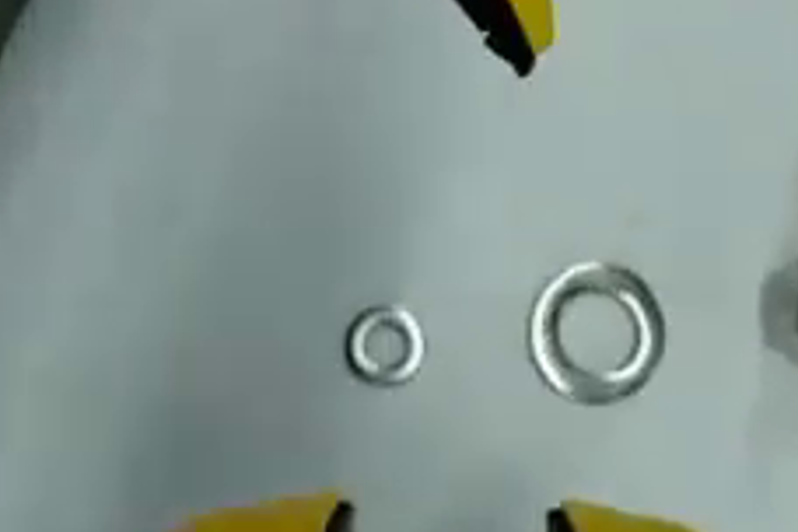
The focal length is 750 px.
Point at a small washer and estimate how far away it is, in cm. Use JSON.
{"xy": [582, 383], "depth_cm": 17.8}
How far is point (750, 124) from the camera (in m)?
0.203
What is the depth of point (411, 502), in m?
0.168
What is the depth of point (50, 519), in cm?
15.9
